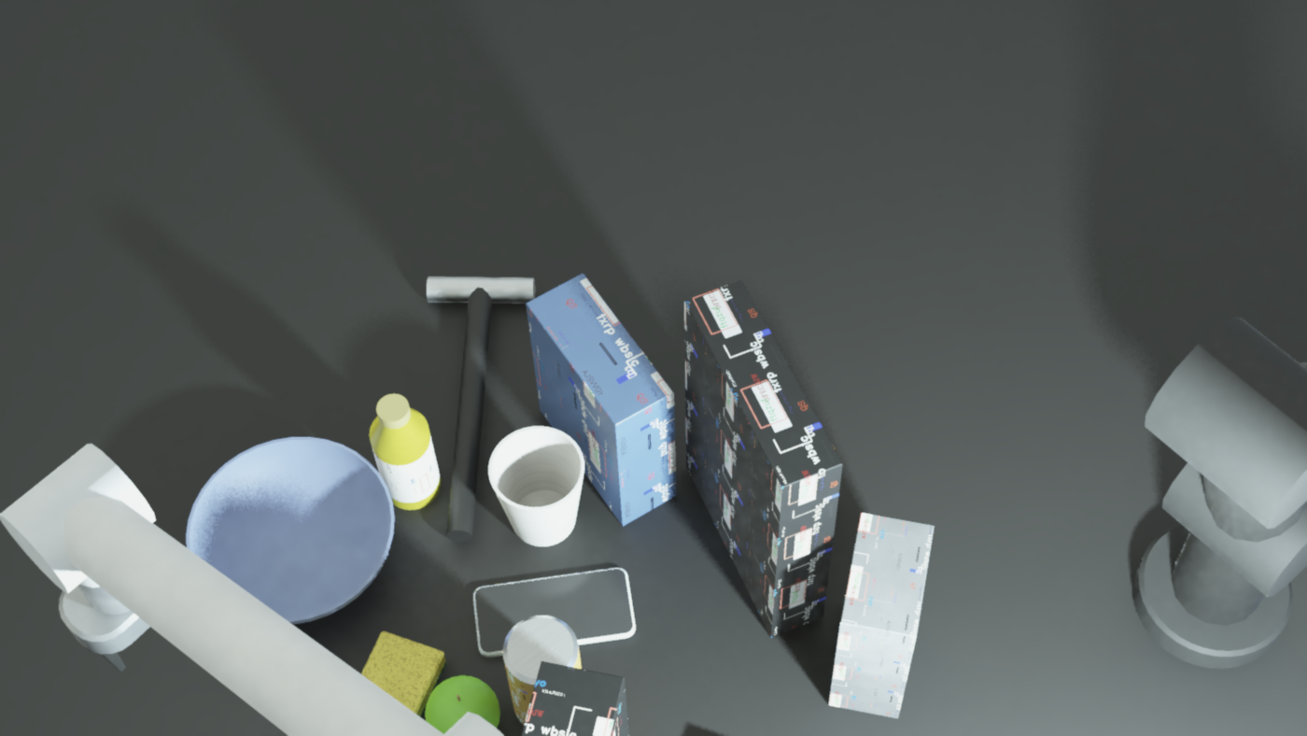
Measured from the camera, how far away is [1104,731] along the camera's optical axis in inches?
70.86

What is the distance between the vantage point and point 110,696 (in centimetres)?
183.7

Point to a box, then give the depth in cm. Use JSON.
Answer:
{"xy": [880, 615], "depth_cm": 166.8}

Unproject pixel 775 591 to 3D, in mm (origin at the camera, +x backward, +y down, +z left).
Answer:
(-1771, 200, -109)

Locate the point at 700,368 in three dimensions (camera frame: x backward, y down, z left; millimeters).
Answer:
(-1737, 0, -41)

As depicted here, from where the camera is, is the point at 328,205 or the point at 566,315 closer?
the point at 566,315

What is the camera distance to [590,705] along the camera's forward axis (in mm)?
1613

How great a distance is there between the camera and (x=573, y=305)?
1.823 m

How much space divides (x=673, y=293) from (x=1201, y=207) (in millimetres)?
573

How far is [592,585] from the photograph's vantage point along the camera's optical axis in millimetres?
1879

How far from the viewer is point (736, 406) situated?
1659 mm

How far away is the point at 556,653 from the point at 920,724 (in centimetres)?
34.8

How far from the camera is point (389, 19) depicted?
7.455ft

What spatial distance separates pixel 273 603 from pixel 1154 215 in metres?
1.000

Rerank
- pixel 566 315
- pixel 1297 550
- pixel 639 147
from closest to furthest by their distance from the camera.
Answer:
pixel 1297 550
pixel 566 315
pixel 639 147

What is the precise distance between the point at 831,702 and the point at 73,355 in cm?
85.5

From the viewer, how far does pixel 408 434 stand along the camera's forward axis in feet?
6.032
